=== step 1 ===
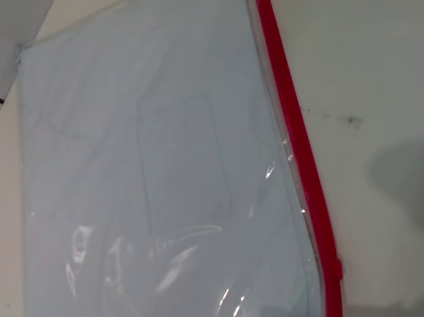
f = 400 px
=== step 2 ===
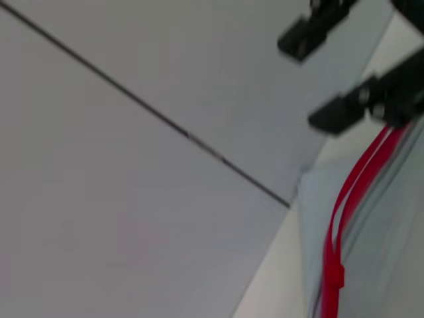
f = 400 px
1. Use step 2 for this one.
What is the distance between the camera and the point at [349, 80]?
I'd estimate 448 millimeters.
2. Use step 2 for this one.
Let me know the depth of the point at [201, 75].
346 millimeters from the camera.
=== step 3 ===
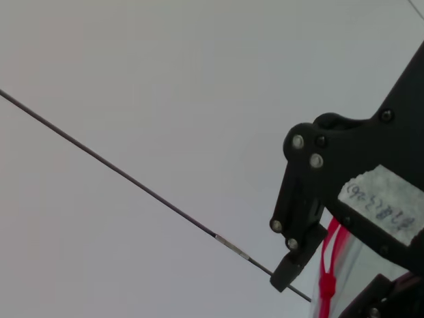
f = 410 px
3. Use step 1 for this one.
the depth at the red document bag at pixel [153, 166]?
The depth is 290 millimeters.
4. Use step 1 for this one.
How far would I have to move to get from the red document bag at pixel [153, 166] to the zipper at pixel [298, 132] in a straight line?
Roughly 105 millimeters in a straight line.
